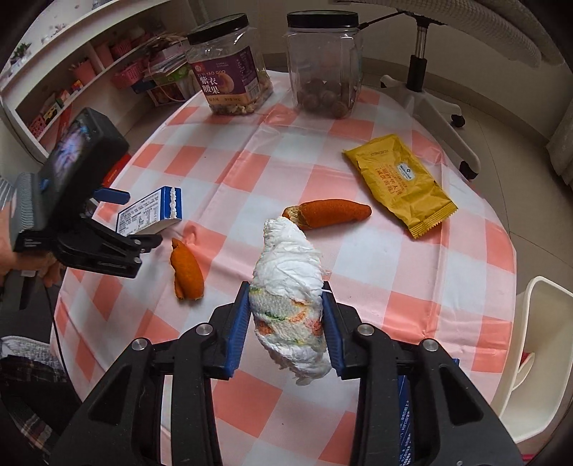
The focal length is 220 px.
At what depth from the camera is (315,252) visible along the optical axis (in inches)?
4.55

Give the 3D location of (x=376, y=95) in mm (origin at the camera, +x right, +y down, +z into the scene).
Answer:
(157, -243, 307)

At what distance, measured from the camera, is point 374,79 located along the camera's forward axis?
0.799m

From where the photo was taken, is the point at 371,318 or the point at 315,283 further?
the point at 371,318

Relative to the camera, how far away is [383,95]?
0.312m

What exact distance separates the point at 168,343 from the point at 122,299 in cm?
20.4

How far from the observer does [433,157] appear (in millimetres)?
220

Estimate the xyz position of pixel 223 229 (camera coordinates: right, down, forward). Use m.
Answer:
(-0.066, -0.005, 0.225)

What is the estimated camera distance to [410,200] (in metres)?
0.196

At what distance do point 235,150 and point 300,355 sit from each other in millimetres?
263

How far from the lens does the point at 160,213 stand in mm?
223

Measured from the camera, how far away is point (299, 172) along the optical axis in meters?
0.243

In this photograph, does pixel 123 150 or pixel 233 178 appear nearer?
pixel 123 150

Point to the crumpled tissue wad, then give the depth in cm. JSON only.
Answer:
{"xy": [290, 301], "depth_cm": 9.8}

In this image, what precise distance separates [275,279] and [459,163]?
72.8 cm

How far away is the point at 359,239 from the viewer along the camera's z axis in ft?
0.648

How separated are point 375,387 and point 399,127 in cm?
31.6

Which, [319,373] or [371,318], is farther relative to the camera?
[371,318]
